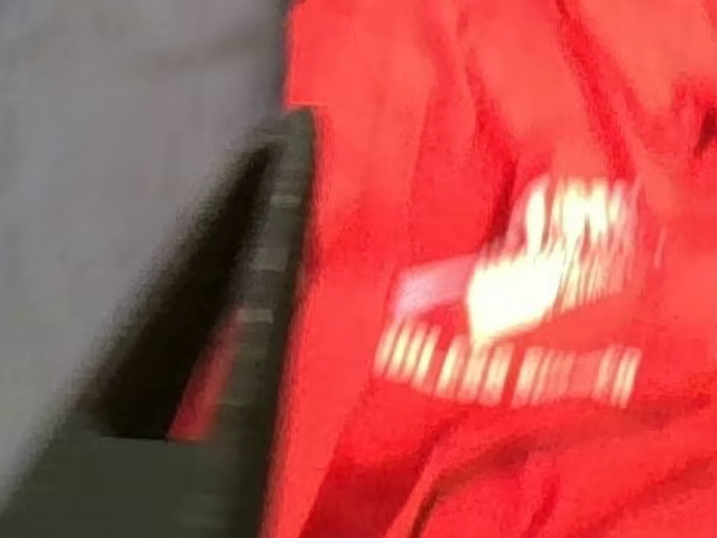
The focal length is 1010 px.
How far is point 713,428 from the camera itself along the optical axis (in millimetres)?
404

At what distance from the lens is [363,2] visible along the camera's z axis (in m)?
0.40

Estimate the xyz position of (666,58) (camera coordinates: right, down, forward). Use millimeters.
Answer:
(140, -96, 443)

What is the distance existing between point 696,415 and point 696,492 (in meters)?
0.03

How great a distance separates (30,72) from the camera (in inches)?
15.68

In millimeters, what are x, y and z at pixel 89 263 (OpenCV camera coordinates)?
(-98, -3, 386)

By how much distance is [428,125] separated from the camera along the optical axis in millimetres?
396

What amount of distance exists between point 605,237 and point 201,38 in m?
0.19

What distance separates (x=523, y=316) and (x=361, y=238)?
0.07 metres

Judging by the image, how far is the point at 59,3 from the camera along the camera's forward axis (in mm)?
408

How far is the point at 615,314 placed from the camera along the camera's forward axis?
40.4cm

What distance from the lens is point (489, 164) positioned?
1.342ft

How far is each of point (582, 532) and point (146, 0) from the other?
0.893 ft

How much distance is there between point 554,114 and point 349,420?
15.6cm

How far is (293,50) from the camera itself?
0.38 m

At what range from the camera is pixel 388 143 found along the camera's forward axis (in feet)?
1.25

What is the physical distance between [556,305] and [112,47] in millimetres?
204

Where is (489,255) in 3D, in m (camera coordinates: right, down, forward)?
(0.051, -0.006, 0.392)
